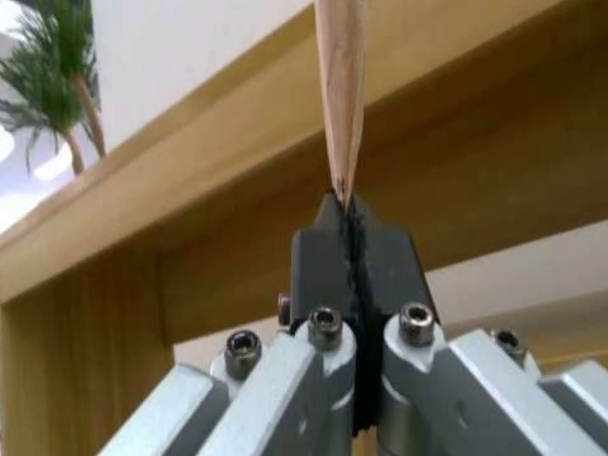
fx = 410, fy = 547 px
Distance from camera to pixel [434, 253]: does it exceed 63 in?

no

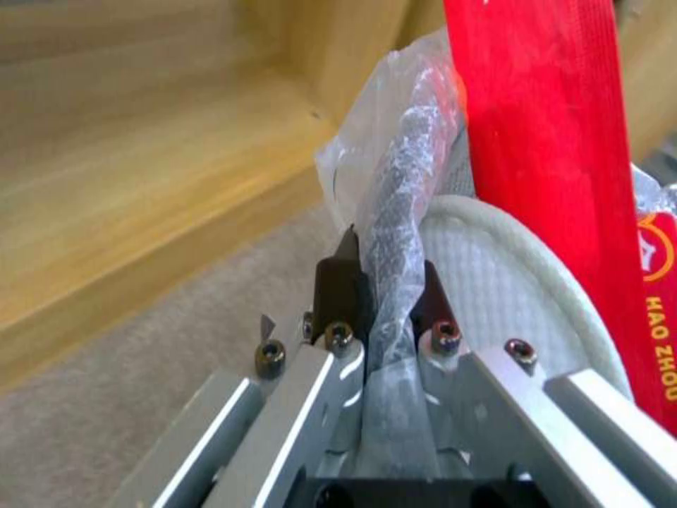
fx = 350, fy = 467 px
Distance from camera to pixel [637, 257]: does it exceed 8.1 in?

no

